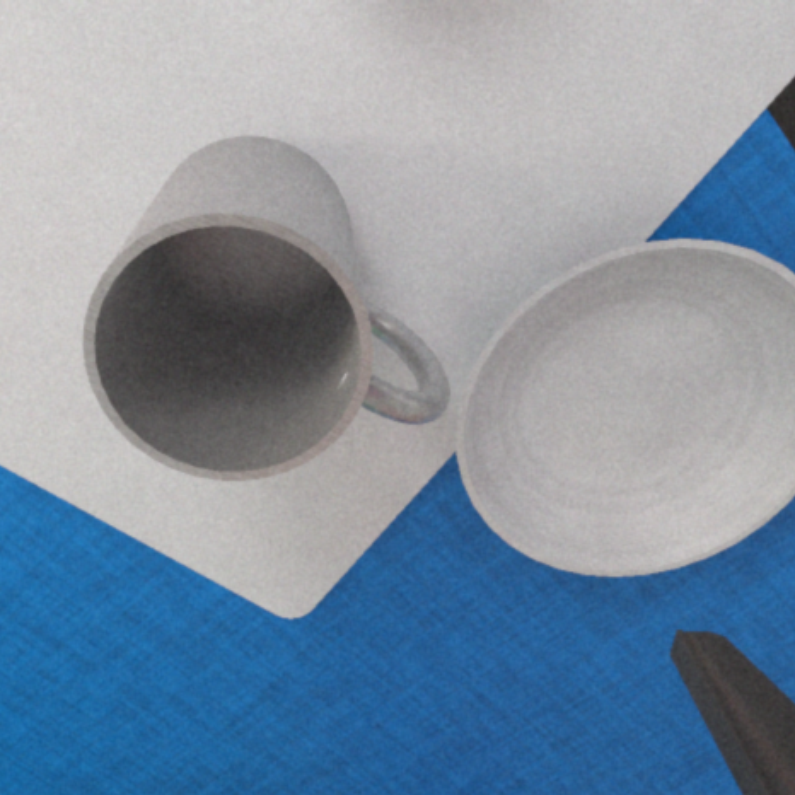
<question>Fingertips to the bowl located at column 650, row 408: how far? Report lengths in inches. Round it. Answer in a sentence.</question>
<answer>The straight-line distance between the gripper tips and the bowl located at column 650, row 408 is 11 inches.</answer>
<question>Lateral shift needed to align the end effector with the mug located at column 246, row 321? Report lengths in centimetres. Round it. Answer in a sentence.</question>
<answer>The side-to-side move that centers the gripper on the mug located at column 246, row 321 is 2 centimetres to the left.</answer>
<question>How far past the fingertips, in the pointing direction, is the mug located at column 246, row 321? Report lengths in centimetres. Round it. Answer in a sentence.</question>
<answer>Along the gripper's pointing direction, the mug located at column 246, row 321 lies ahead of the fingertips by 23 centimetres.</answer>
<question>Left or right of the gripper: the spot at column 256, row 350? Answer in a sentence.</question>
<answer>The spot at column 256, row 350 is positioned to the gripper's left.</answer>
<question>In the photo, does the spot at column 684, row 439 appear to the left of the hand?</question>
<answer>No.</answer>
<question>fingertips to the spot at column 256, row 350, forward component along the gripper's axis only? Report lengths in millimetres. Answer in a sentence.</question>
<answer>The axial distance from the jaws to the spot at column 256, row 350 is 204 millimetres.</answer>
